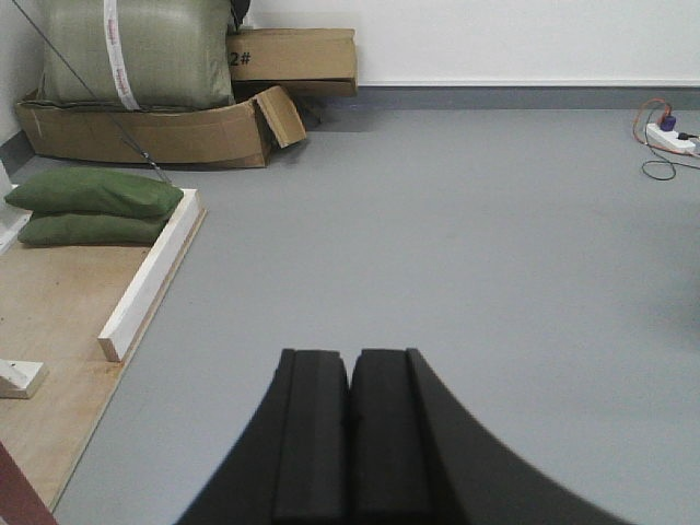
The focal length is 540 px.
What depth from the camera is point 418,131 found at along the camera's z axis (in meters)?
2.34

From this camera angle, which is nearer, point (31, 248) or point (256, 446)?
point (256, 446)

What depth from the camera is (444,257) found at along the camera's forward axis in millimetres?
1631

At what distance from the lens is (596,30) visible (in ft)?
7.43

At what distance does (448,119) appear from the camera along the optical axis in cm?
242.8

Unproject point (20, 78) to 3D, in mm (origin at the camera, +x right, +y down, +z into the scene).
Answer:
(-1294, -662, 2137)

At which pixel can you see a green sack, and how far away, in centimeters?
(137, 49), 184.3 centimeters

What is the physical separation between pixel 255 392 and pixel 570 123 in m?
1.85

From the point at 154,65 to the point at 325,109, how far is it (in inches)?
34.90

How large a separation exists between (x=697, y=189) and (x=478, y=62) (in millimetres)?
1014

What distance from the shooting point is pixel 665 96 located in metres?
2.40

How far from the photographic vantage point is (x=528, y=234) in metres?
1.72

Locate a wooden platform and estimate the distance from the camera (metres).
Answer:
[44, 307], 1.477 metres

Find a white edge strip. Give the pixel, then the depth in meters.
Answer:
(154, 275), 1.489 meters

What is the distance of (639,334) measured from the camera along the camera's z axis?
136.5 centimetres

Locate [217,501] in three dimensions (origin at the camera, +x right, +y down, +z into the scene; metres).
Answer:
(-0.022, 0.042, 0.089)

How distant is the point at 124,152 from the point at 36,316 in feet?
2.77

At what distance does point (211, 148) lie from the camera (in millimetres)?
2022

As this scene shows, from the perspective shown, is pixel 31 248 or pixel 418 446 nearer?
pixel 418 446

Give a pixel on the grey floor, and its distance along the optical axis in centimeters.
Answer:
(459, 242), 168.9 centimeters

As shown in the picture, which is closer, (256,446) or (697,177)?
(256,446)
